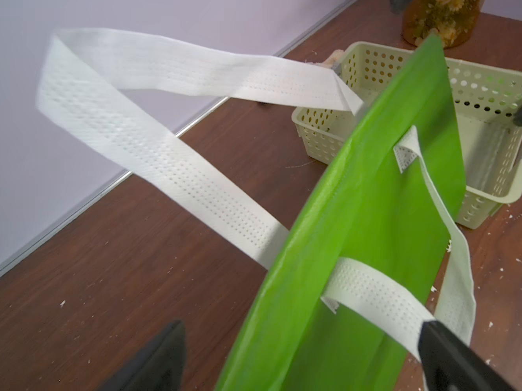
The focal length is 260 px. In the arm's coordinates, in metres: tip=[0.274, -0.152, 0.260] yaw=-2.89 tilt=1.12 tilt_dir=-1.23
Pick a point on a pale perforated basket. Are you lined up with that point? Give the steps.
Pale perforated basket: at (499, 144)
Going straight down, the gripper lands at: (340, 367)
Offset right in the picture ≈ 0.264 m
Offset up in the picture ≈ 0.257 m
Picture right, in the arm's axes = (cos(yaw), sin(yaw)) = (cos(-2.89), sin(-2.89)) = (-0.969, -0.249)
Picture up, in the arm's axes = (-sin(yaw), cos(yaw)) = (0.249, -0.969)
Move = offset right · picture right + offset up · picture up = 0.264 · (-0.969, -0.249) + 0.257 · (0.249, -0.969) = (-0.192, -0.315) m
Goal = tip + move = (0.274, -0.152) + (-0.192, -0.315) = (0.082, -0.467) m
Length of the move = √((-0.192)² + (-0.315)²) = 0.369 m
Lined up (within 0.02 m)? 0.369 ≥ 0.02, so no
